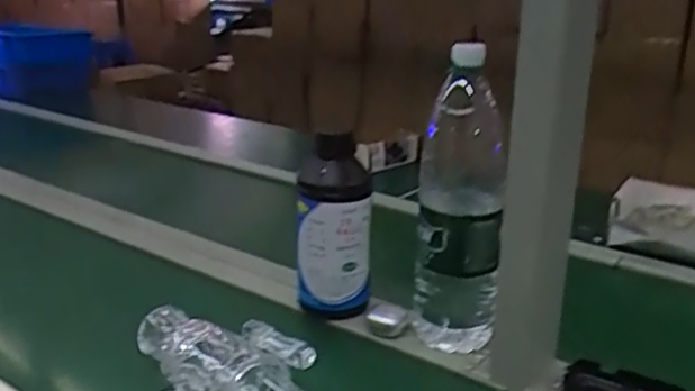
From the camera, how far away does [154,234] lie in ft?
3.52

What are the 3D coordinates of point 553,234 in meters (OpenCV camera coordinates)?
(0.198, 0.037, 0.670)

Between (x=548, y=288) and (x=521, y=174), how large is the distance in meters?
0.13

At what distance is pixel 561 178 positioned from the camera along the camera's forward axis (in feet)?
2.11

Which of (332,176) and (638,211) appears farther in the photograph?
(638,211)

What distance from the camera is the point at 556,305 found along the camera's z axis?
709 millimetres

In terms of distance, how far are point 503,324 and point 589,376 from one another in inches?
3.82

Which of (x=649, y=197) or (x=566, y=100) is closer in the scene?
(x=566, y=100)

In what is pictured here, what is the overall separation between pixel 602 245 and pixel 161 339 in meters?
0.64

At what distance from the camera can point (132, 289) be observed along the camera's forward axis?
4.095 feet

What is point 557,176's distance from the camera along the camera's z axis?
2.096 feet

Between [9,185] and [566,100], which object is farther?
[9,185]

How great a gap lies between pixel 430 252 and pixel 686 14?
7.439 feet

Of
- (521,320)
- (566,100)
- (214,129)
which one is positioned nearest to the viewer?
(566,100)

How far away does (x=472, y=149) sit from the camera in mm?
702

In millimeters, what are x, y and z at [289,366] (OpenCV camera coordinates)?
(-53, 156, 638)

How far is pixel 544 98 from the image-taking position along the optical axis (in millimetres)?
596

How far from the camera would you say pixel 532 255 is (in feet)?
2.18

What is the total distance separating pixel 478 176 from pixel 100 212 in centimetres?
69.0

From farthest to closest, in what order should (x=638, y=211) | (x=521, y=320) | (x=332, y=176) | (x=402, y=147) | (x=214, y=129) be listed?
(x=214, y=129)
(x=402, y=147)
(x=638, y=211)
(x=332, y=176)
(x=521, y=320)

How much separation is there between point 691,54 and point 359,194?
2296 mm

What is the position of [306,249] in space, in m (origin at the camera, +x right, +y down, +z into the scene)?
(-0.046, 0.062, 0.792)

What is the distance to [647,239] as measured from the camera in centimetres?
98.0
